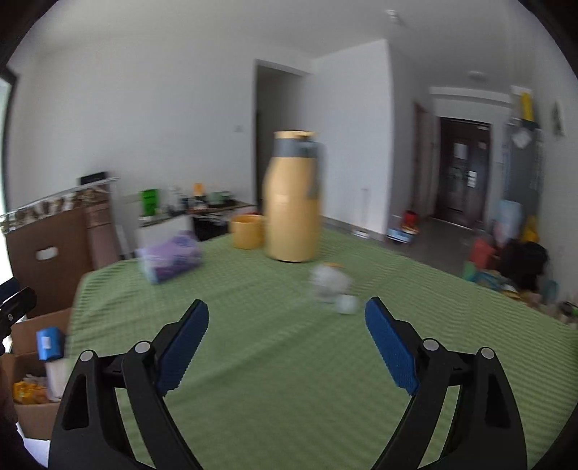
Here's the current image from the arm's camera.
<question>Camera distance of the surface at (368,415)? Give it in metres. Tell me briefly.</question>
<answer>Measured from the camera, the surface at (368,415) is 0.18 metres away.</answer>
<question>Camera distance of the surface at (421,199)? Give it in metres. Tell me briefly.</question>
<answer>Measured from the camera, the surface at (421,199) is 3.49 metres away.</answer>
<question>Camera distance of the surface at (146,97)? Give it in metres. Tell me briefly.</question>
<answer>Measured from the camera, the surface at (146,97) is 1.66 metres away.</answer>
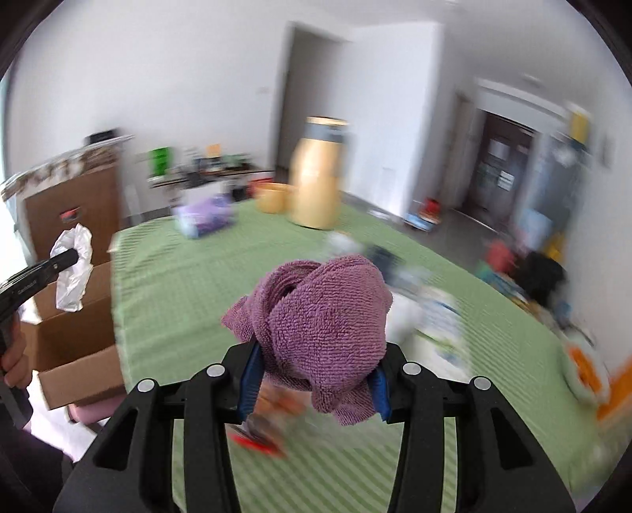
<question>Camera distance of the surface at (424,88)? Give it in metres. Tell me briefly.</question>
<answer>Measured from the camera, the surface at (424,88) is 2.07 metres away.</answer>
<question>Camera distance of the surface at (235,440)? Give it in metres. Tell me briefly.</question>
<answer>Measured from the camera, the surface at (235,440) is 0.21 metres away.</answer>
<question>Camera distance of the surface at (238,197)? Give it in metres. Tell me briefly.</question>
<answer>Measured from the camera, the surface at (238,197) is 1.78 metres away.</answer>
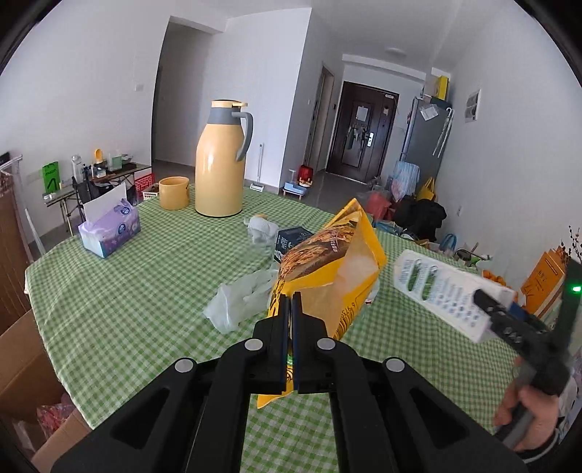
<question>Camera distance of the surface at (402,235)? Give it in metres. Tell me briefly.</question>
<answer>Measured from the camera, the surface at (402,235) is 1.71 metres away.</answer>
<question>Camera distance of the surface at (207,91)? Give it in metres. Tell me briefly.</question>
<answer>Measured from the camera, the surface at (207,91) is 2.68 metres away.</answer>
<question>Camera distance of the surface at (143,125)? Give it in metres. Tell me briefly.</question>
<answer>Measured from the camera, the surface at (143,125) is 1.99 metres away.</answer>
